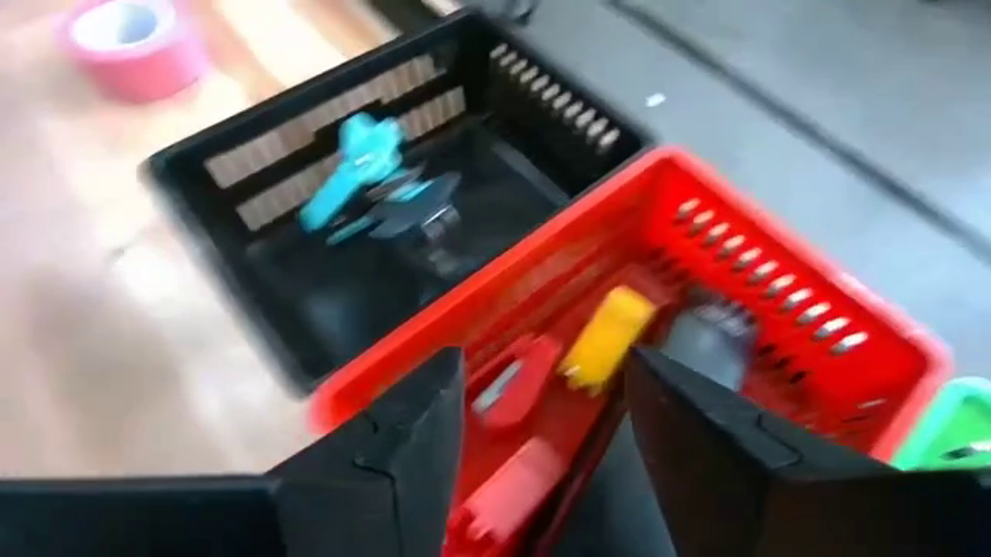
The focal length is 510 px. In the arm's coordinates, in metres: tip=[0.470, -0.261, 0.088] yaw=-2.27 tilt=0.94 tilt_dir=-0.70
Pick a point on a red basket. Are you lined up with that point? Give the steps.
Red basket: pixel (661, 232)
Going straight down, the gripper lands at: (537, 440)
Gap right in the picture ≈ 0.052 m
Gap up in the picture ≈ 0.081 m
Picture right, in the arm's axes = (cos(yaw), sin(yaw)) = (cos(-2.27), sin(-2.27)) = (-0.644, -0.765)
Picture up, in the arm's axes = (-sin(yaw), cos(yaw)) = (0.765, -0.644)
Move = gap right · picture right + gap up · picture up = 0.052 · (-0.644, -0.765) + 0.081 · (0.765, -0.644) = (0.028, -0.092) m
New position = tip + move = (0.470, -0.261) + (0.028, -0.092) = (0.498, -0.353) m
Distance to move = √(0.028² + (-0.092)²) = 0.096 m
Lined up (within 0.02 m)? 0.096 ≥ 0.02, so no
